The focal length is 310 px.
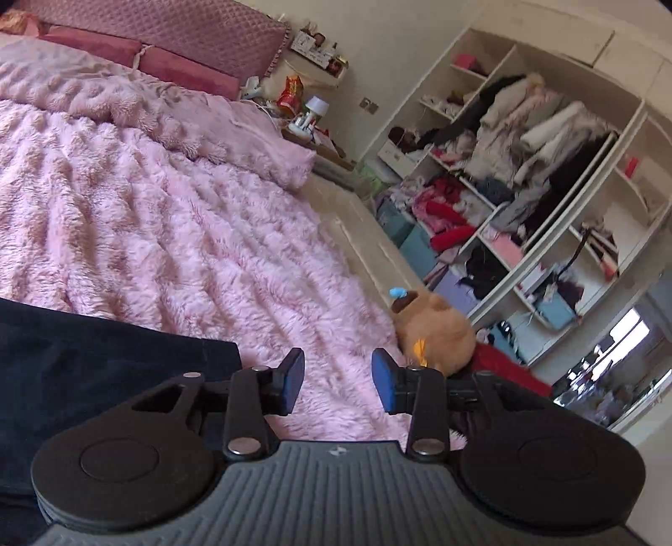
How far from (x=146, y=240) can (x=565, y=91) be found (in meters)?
2.657

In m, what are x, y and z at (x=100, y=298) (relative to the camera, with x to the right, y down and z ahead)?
(-0.227, 0.018, 0.237)

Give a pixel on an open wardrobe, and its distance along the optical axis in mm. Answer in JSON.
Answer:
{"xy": [525, 168], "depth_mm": 1558}

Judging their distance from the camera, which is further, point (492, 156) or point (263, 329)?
point (492, 156)

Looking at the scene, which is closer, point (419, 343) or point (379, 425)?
point (379, 425)

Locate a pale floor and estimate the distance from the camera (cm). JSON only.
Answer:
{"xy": [356, 222], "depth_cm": 106.1}

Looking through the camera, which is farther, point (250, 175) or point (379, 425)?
point (250, 175)

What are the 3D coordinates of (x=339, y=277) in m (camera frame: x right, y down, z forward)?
(0.001, -0.003, 0.530)

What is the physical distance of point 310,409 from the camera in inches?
11.66

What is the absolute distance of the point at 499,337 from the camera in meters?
1.690

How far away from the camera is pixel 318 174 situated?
127.0 cm

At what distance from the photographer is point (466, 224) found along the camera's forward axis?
5.824 ft

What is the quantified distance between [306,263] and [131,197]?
11.61 inches

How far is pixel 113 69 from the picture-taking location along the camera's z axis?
644 millimetres

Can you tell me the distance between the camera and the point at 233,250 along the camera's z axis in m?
0.420

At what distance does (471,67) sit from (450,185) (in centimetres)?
111.2

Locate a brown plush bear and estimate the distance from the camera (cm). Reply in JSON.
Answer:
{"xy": [437, 328], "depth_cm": 56.3}

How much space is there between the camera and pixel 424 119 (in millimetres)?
2317

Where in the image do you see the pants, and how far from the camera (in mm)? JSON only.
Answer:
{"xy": [84, 369], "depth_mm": 181}

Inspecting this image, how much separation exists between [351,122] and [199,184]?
202.3 centimetres

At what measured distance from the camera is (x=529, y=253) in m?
1.376
